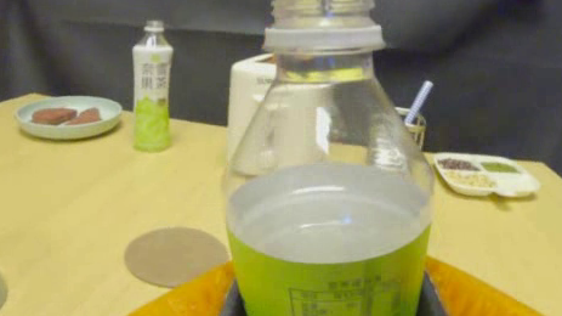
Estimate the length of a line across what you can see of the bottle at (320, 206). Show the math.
True span ≈ 6.0 cm
Opposite edges: (226, 206), (430, 206)
Apparent span = 430 − 226 = 204 px
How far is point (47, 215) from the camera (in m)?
0.330
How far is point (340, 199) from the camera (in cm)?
10.3
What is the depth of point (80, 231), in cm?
32.1
